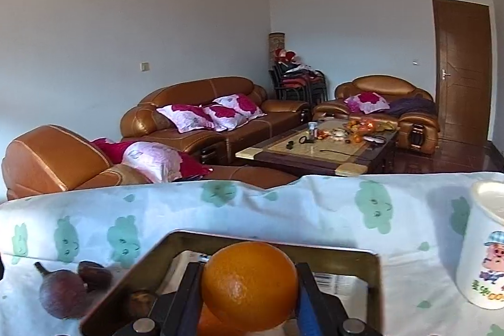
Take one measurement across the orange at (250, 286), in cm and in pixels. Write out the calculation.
True size ≈ 3.5 cm
Edges: (250, 241), (250, 332)
Size in the image = 332 - 241 = 91 px
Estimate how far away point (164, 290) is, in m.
0.26
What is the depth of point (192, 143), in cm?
207.9
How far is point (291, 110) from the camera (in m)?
3.38
